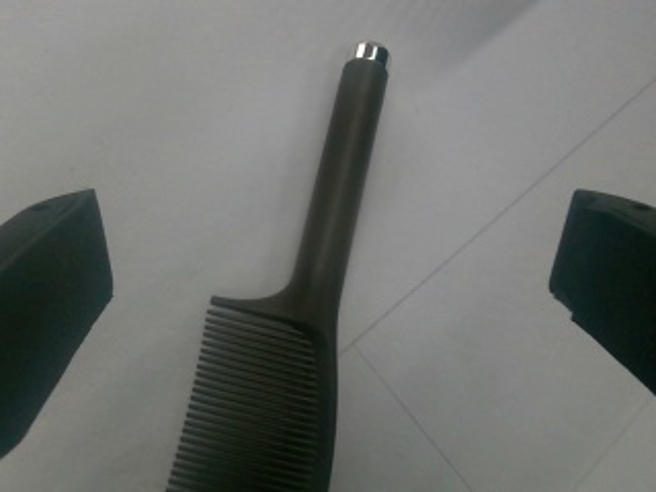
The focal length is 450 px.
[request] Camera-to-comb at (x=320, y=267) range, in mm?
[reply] 162 mm
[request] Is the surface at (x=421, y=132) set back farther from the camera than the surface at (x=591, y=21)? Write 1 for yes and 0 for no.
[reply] 0
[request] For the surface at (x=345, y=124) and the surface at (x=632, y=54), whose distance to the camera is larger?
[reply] The surface at (x=632, y=54)
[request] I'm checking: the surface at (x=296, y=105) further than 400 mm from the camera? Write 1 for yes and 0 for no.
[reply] 0
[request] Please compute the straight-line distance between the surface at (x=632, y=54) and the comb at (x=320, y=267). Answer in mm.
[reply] 195 mm
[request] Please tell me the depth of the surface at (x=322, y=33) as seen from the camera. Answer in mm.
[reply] 198 mm
